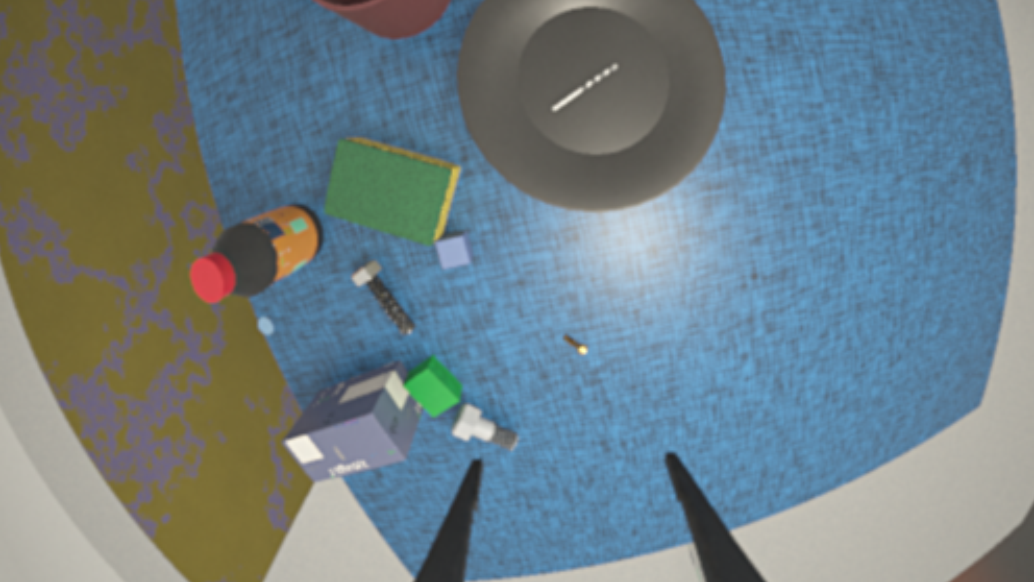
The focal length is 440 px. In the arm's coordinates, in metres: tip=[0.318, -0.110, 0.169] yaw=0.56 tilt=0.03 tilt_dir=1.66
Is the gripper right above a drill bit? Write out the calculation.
Drill bit: pixel (582, 88)
Spot straight below the gripper: (550, 260)
Gap right in the picture: about 0.027 m
Gap up in the picture: about 0.139 m
Picture right, in the arm's axes = (cos(yaw), sin(yaw)) = (cos(0.56), sin(0.56)) = (0.847, 0.531)
Picture up, in the arm's axes = (-sin(yaw), cos(yaw)) = (-0.531, 0.847)
Move = gap right * picture right + gap up * picture up = 0.027 * (0.847, 0.531) + 0.139 * (-0.531, 0.847) = (-0.051, 0.132) m
Target = tip + move = (0.318, -0.110) + (-0.051, 0.132) = (0.267, 0.022) m
Length of the move = sqrt((-0.051)^2 + 0.132^2) = 0.142 m
Lined up (within 0.02 m)? 0.142 >= 0.02, so no
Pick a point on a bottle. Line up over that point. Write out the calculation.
Bottle: pixel (259, 253)
Spot straight below the gripper: (550, 260)
Gap right in the picture: about -0.200 m
Gap up in the picture: about 0.040 m
Picture right, in the arm's axes = (cos(yaw), sin(yaw)) = (cos(0.56), sin(0.56)) = (0.847, 0.531)
Picture up, in the arm's axes = (-sin(yaw), cos(yaw)) = (-0.531, 0.847)
Move = gap right * picture right + gap up * picture up = -0.200 * (0.847, 0.531) + 0.040 * (-0.531, 0.847) = (-0.191, -0.072) m
Target = tip + move = (0.318, -0.110) + (-0.191, -0.072) = (0.127, -0.182) m
Length of the move = sqrt((-0.191)^2 + (-0.072)^2) = 0.204 m
Lined up before moving (within 0.02 m)? 0.204 >= 0.02, so no
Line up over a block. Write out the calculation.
Block: pixel (455, 249)
Spot straight below the gripper: (550, 260)
Gap right in the picture: about -0.074 m
Gap up in the picture: about 0.018 m
Picture right, in the arm's axes = (cos(yaw), sin(yaw)) = (cos(0.56), sin(0.56)) = (0.847, 0.531)
Picture up, in the arm's axes = (-sin(yaw), cos(yaw)) = (-0.531, 0.847)
Move = gap right * picture right + gap up * picture up = -0.074 * (0.847, 0.531) + 0.018 * (-0.531, 0.847) = (-0.072, -0.024) m
Target = tip + move = (0.318, -0.110) + (-0.072, -0.024) = (0.246, -0.134) m
Length of the move = sqrt((-0.072)^2 + (-0.024)^2) = 0.076 m
Lined up before moving (within 0.02 m)? 0.076 >= 0.02, so no
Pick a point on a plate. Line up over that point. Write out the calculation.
Plate: pixel (572, 46)
Spot straight below the gripper: (550, 260)
Gap right in the picture: about 0.019 m
Gap up in the picture: about 0.172 m
Picture right, in the arm's axes = (cos(yaw), sin(yaw)) = (cos(0.56), sin(0.56)) = (0.847, 0.531)
Picture up, in the arm's axes = (-sin(yaw), cos(yaw)) = (-0.531, 0.847)
Move = gap right * picture right + gap up * picture up = 0.019 * (0.847, 0.531) + 0.172 * (-0.531, 0.847) = (-0.075, 0.156) m
Target = tip + move = (0.318, -0.110) + (-0.075, 0.156) = (0.243, 0.046) m
Length of the move = sqrt((-0.075)^2 + 0.156^2) = 0.173 m
Lined up before moving (within 0.02 m)? 0.173 >= 0.02, so no
